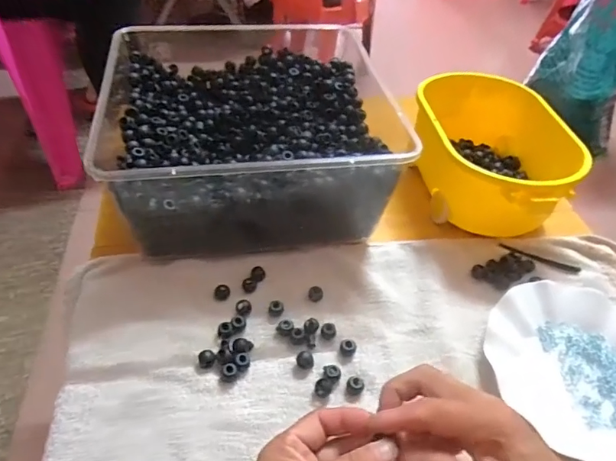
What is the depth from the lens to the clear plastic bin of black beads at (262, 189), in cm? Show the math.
Opposite edges: (85, 146), (421, 144)
True size across the view ≈ 39.4 cm
Size in pixels = √((421 - 85)² + (146 - 144)²) = 336 px
Focal length ≈ 470 px
Depth = focal length · true size / size in pixels = 470 · 39.4 / 336 = 55.1 cm
